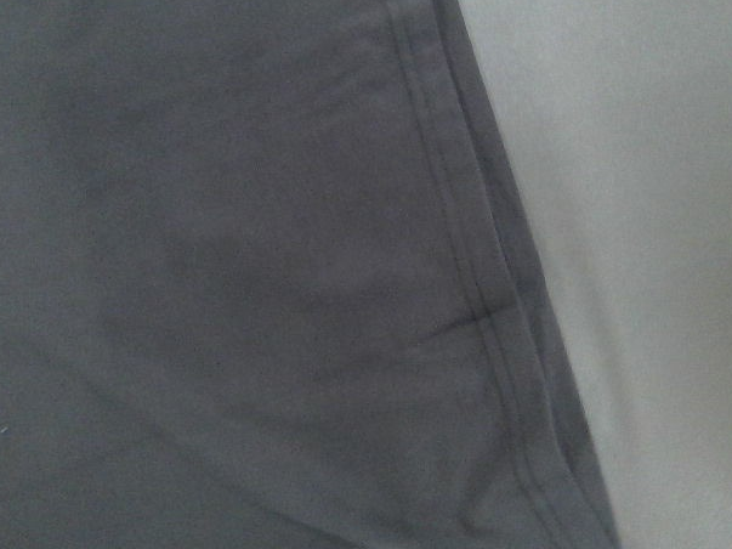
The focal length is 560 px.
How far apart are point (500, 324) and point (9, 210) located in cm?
25.3

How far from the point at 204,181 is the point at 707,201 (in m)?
0.22

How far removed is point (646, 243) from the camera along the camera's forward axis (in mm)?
239

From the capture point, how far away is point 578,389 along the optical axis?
244mm

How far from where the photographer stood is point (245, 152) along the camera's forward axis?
0.872ft

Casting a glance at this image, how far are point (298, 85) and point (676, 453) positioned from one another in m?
0.23

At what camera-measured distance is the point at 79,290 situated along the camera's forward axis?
28.2 cm

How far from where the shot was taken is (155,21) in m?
0.27

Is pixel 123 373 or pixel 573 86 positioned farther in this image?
pixel 123 373

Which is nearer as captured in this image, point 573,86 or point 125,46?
point 573,86

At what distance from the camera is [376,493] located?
0.26 meters

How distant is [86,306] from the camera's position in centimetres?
28.1

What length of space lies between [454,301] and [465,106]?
0.09 meters

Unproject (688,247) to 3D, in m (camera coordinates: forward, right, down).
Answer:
(0.236, 0.135, -0.011)

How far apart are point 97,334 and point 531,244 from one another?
0.702ft

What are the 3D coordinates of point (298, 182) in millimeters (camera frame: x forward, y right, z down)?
(262, -32, -43)

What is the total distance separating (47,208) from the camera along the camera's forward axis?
0.28 meters

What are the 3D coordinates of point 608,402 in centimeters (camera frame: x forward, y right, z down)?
(24.2, 10.4, 5.5)

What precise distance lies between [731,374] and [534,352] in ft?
0.26

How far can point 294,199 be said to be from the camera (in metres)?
0.26

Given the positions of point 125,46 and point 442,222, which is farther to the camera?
point 125,46
